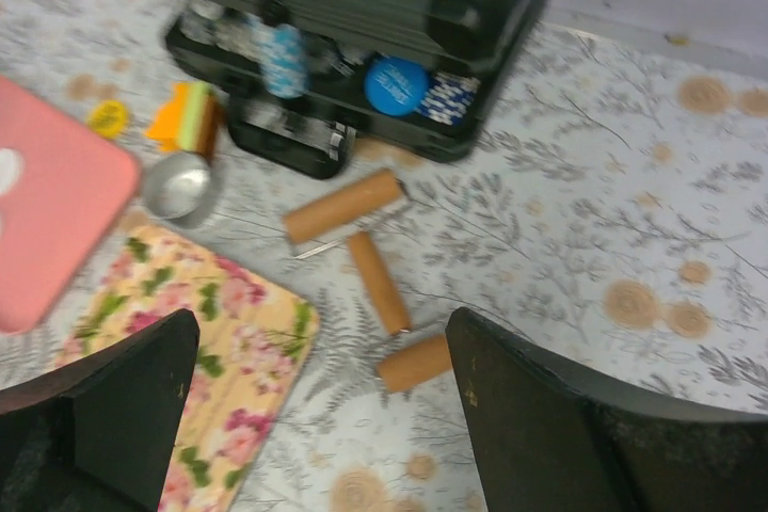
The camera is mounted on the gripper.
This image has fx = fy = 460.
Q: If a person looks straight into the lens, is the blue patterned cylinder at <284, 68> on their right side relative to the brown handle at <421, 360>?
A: yes
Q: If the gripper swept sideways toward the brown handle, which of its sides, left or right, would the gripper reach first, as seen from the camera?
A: left
